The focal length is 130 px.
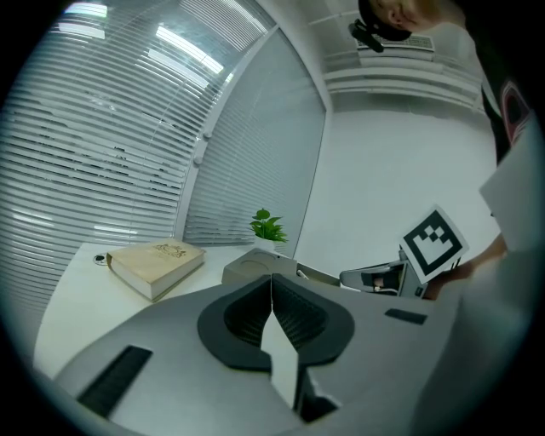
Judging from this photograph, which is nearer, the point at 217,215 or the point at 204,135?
the point at 204,135

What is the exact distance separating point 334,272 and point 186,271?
1211 millimetres

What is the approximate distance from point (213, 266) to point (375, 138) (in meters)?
1.817

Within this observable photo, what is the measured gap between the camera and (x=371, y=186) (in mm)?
1052

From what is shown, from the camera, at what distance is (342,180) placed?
118.0 centimetres

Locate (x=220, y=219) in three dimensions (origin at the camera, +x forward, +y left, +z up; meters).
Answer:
(0.565, 0.239, -0.014)

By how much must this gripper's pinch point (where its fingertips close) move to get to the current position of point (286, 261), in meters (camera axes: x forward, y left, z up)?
(0.362, -0.046, -0.117)

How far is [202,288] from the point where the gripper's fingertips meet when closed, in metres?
0.254

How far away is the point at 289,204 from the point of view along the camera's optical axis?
101.8 centimetres

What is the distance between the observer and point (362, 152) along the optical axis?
112.3 cm

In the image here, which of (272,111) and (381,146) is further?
(381,146)

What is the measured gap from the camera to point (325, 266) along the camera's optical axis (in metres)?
1.133

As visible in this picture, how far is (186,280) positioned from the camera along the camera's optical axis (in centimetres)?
25.9

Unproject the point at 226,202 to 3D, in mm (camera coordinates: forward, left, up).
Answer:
(576, 211, 66)

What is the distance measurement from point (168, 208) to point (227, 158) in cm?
31.8

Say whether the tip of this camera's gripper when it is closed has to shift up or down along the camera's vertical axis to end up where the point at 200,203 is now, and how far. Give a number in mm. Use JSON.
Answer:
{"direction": "up", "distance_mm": 103}

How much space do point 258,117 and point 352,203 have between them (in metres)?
1.072

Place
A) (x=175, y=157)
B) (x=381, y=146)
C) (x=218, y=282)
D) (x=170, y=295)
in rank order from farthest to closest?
(x=381, y=146) > (x=175, y=157) > (x=218, y=282) > (x=170, y=295)

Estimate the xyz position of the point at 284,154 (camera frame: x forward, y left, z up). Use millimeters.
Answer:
(832, -86, 426)

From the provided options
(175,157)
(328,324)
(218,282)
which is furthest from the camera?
(175,157)

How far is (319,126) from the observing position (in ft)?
3.918

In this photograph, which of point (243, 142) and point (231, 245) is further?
point (231, 245)

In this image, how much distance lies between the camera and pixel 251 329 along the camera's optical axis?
7.5cm

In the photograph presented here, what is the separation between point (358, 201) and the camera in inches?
43.00

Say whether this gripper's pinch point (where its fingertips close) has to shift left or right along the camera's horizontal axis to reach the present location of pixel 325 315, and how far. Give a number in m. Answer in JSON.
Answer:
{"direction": "right", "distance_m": 0.019}

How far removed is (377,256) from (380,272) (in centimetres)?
120.0

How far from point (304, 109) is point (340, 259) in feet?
4.553
